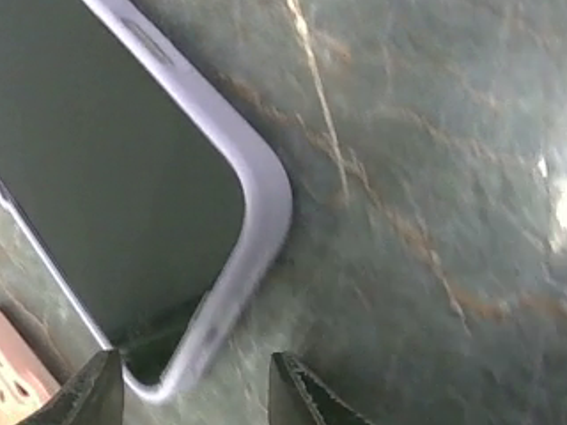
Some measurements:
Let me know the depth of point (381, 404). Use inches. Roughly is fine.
5 inches

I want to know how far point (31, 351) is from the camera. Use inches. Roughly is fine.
9 inches

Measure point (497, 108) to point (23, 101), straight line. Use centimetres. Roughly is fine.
13 centimetres

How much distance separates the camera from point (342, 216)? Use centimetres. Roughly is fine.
14 centimetres

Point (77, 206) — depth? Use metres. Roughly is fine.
0.18 metres

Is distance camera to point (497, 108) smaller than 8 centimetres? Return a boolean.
false

